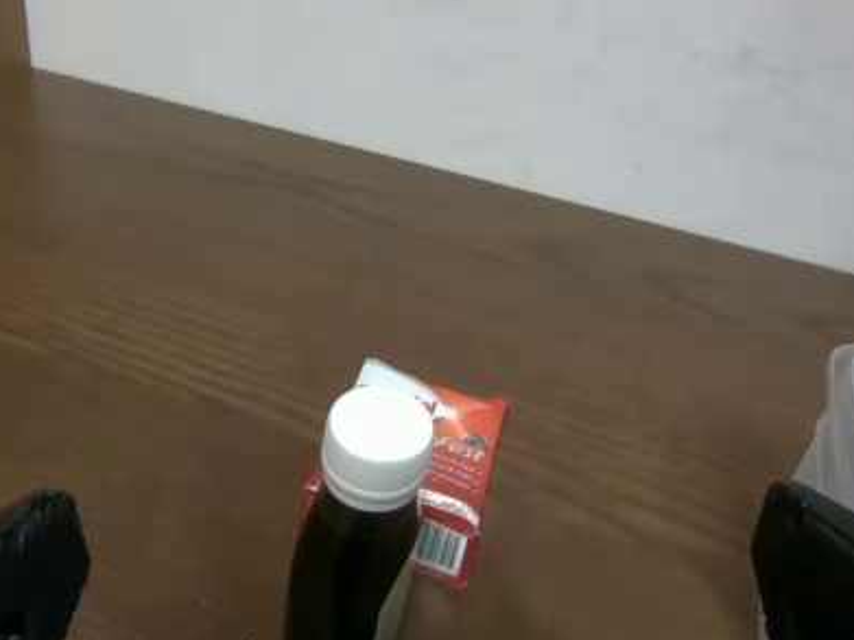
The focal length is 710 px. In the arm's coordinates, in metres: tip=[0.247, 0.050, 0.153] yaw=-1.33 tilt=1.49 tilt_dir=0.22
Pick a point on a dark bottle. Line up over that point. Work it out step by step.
Dark bottle: pixel (350, 562)
Where the gripper would land: below the image
Gap right in the image ≈ 0.002 m
Gap up in the image ≈ 0.062 m
Image right, in the arm's axes = (cos(yaw), sin(yaw)) = (cos(-1.33), sin(-1.33)) = (0.238, -0.971)
Image up, in the arm's axes = (-sin(yaw), cos(yaw)) = (0.971, 0.238)
Move = gap right × image right + gap up × image up = 0.002 × (0.238, -0.971) + 0.062 × (0.971, 0.238) = (0.061, 0.013) m
New position = tip + move = (0.247, 0.050) + (0.061, 0.013) = (0.308, 0.063) m
Distance to move = √(0.061² + 0.013²) = 0.062 m
Lined up before moving (within 0.02 m)? 0.062 ≥ 0.02, so no
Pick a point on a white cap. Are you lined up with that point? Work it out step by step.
White cap: pixel (376, 453)
Where the gripper would land: below the image
Gap right in the image ≈ 0.004 m
Gap up in the image ≈ 0.069 m
Image right, in the arm's axes = (cos(yaw), sin(yaw)) = (cos(-1.33), sin(-1.33)) = (0.238, -0.971)
Image up, in the arm's axes = (-sin(yaw), cos(yaw)) = (0.971, 0.238)
Move = gap right × image right + gap up × image up = 0.004 × (0.238, -0.971) + 0.069 × (0.971, 0.238) = (0.068, 0.013) m
New position = tip + move = (0.247, 0.050) + (0.068, 0.013) = (0.315, 0.063) m
Distance to move = √(0.068² + 0.013²) = 0.069 m
Lined up (within 0.02 m)? 0.069 ≥ 0.02, so no
